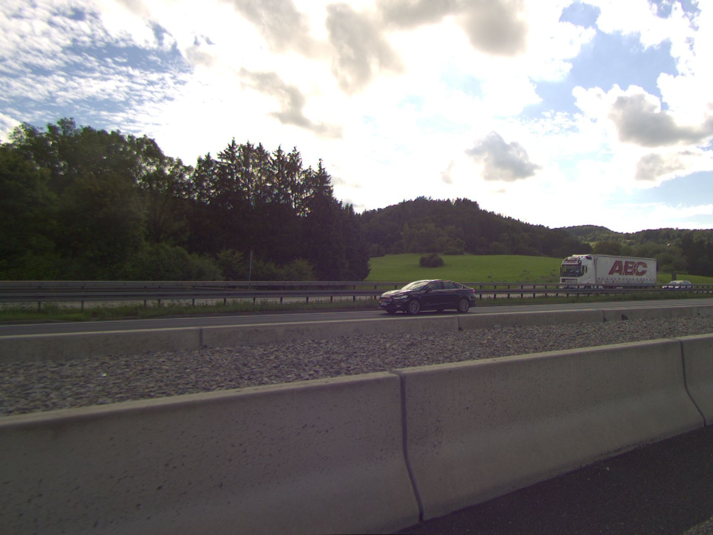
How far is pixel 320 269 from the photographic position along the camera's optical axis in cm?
6229

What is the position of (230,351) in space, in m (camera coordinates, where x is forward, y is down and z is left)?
(4.35, 0.79, 1.24)

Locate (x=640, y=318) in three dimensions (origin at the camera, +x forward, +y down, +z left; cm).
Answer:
(753, 86, -500)

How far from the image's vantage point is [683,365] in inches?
176

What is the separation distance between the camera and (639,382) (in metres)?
4.01

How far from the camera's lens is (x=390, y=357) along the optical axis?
4.03m

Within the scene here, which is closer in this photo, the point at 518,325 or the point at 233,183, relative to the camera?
the point at 518,325

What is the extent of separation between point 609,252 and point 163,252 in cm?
4434

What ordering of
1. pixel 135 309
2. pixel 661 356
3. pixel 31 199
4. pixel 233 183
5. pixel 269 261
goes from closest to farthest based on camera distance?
pixel 661 356
pixel 135 309
pixel 31 199
pixel 269 261
pixel 233 183

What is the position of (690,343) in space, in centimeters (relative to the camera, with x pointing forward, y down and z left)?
(456, 79, -359)

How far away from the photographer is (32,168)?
30.9 meters

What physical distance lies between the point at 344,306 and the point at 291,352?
17347mm

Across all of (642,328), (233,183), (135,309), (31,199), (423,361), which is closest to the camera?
(423,361)

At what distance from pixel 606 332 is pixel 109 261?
34.5 meters

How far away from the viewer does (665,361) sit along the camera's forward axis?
4.30m

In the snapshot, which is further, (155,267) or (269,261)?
(269,261)

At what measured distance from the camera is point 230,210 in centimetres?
6381

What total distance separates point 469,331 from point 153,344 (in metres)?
3.69

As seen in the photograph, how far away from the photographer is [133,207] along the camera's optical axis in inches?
1272

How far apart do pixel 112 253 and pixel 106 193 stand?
4.06 meters

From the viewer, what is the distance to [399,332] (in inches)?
211

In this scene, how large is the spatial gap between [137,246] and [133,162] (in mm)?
17968
